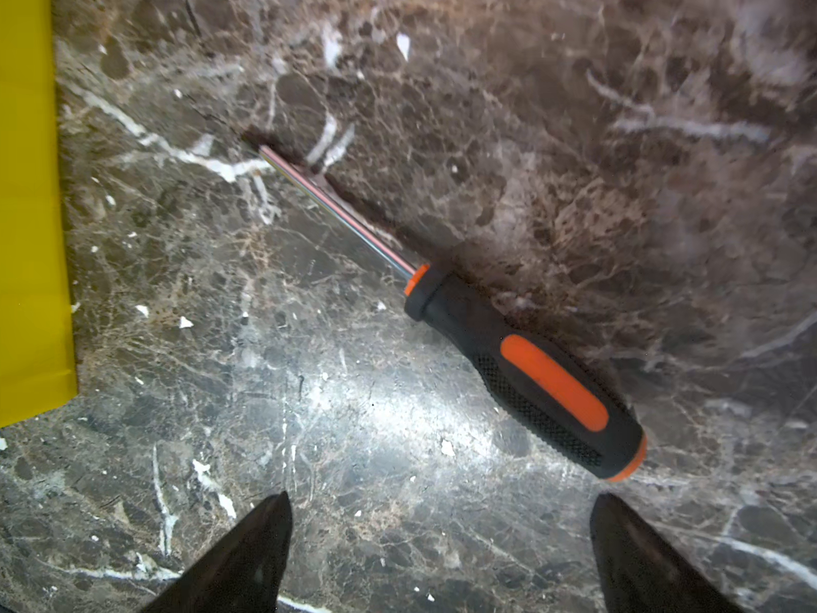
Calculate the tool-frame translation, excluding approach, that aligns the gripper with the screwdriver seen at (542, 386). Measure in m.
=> right 0.037 meters and up 0.015 meters
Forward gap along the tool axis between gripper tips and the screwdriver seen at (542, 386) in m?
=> 0.031 meters
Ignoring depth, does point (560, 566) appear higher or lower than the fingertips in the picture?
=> lower
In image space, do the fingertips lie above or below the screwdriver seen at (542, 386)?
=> below
